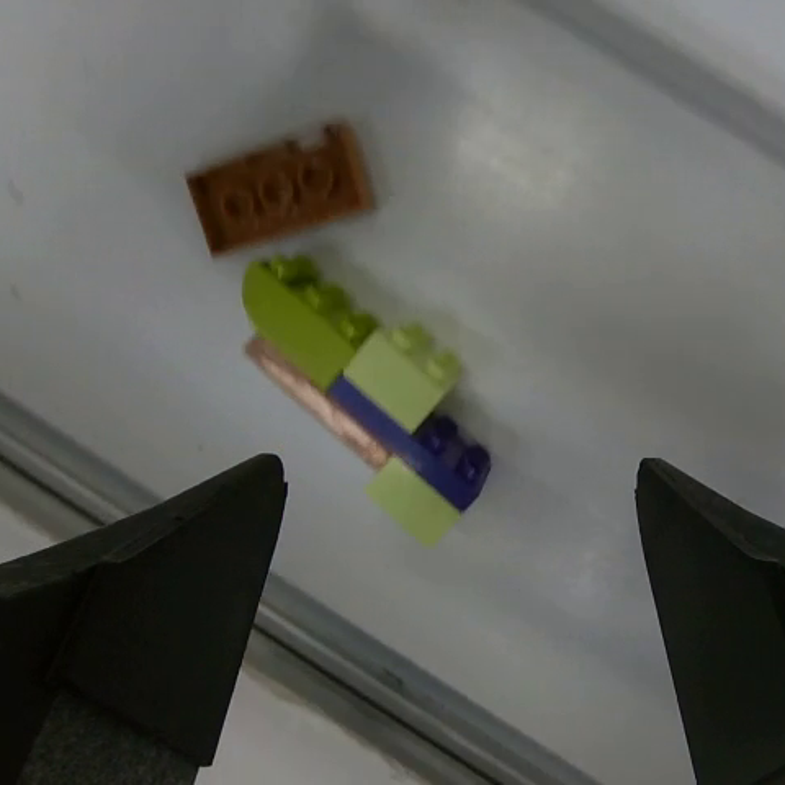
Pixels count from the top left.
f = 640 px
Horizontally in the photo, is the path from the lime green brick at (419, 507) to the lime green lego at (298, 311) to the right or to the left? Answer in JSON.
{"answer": "left"}

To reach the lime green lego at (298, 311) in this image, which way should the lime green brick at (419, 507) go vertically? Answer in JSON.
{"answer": "up"}

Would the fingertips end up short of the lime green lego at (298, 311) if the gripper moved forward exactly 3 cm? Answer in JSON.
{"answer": true}

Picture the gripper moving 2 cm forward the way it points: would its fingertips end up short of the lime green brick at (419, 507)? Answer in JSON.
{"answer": true}

